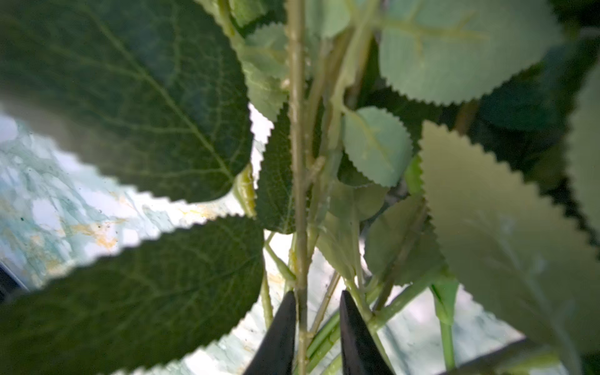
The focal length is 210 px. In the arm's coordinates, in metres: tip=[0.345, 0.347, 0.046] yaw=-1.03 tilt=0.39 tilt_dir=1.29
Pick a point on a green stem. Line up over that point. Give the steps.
Green stem: pixel (447, 328)
Going straight down, the gripper lands at: (327, 263)
Offset right in the picture ≈ 0.065 m
Offset up in the picture ≈ -0.024 m
Picture right, in the arm's axes = (cos(yaw), sin(yaw)) = (cos(-1.03), sin(-1.03)) = (0.515, -0.857)
Picture up, in the arm's axes = (-sin(yaw), cos(yaw)) = (0.857, 0.515)
Move = offset right · picture right + offset up · picture up = 0.065 · (0.515, -0.857) + (-0.024) · (0.857, 0.515) = (0.013, -0.068) m
Target = tip + move = (0.345, 0.347) + (0.013, -0.068) = (0.358, 0.279) m
Distance to move = √(0.013² + (-0.068)²) = 0.069 m
Lined up to begin with (within 0.02 m)? 0.069 ≥ 0.02, so no
